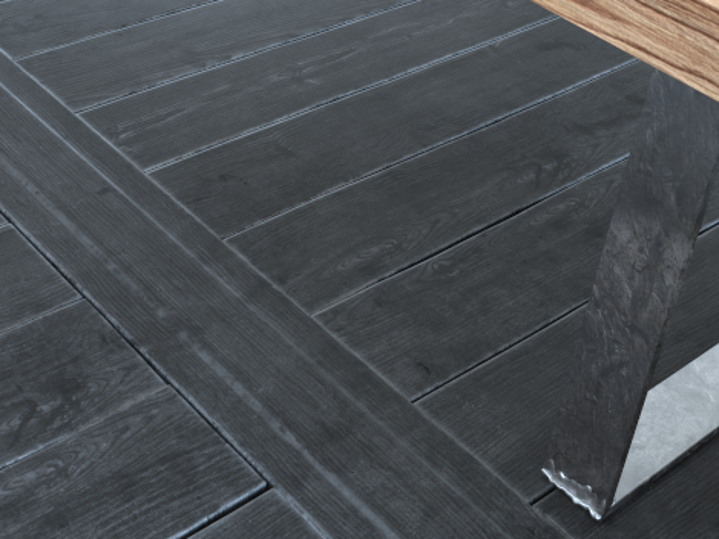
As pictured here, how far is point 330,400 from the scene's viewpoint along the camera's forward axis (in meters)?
1.57

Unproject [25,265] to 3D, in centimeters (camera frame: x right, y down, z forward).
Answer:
(-41, 0, 167)

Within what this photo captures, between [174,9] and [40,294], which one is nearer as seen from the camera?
[40,294]

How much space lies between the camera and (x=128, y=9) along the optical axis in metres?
2.21

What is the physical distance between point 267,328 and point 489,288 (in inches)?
12.1

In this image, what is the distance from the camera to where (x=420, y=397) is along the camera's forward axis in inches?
63.4

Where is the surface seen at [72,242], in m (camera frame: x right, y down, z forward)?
(-0.36, -0.03, 1.71)

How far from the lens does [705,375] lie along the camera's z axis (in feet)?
5.55

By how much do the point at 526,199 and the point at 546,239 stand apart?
88 millimetres

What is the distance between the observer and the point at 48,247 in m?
1.70

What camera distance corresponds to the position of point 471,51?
2261 mm

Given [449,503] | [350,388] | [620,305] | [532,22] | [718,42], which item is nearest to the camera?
[718,42]

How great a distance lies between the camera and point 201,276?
5.57ft

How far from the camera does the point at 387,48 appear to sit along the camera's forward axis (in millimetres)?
2226

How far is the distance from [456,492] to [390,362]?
20 centimetres

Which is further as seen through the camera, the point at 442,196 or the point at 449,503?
the point at 442,196

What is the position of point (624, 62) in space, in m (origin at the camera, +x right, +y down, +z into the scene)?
(0.45, -0.35, 2.30)

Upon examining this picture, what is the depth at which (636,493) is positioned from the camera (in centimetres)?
155

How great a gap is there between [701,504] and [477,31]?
1.02 m

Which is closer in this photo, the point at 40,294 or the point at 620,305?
the point at 620,305

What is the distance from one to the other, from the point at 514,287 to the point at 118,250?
1.66 feet

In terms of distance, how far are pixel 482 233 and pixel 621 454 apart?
1.59 feet

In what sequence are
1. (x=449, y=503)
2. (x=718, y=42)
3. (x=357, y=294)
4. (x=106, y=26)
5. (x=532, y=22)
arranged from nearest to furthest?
(x=718, y=42), (x=449, y=503), (x=357, y=294), (x=106, y=26), (x=532, y=22)
